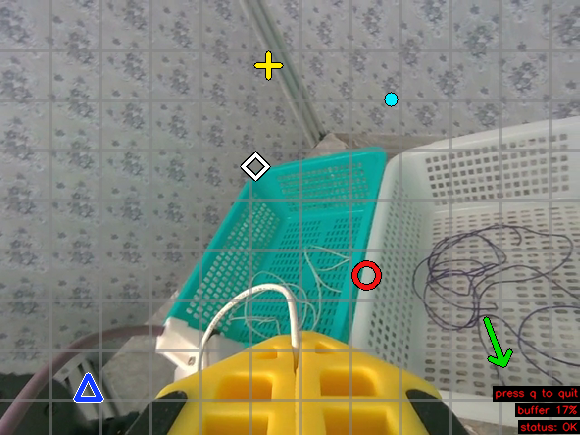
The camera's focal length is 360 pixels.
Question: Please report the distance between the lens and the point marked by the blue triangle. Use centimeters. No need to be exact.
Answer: 61 cm

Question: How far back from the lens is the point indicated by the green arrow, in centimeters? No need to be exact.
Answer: 35 cm

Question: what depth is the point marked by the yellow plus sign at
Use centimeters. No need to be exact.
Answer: 82 cm

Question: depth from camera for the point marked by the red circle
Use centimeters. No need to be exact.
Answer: 38 cm

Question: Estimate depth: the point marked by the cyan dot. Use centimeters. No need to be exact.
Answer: 71 cm

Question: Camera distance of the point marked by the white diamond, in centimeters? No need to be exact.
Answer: 85 cm

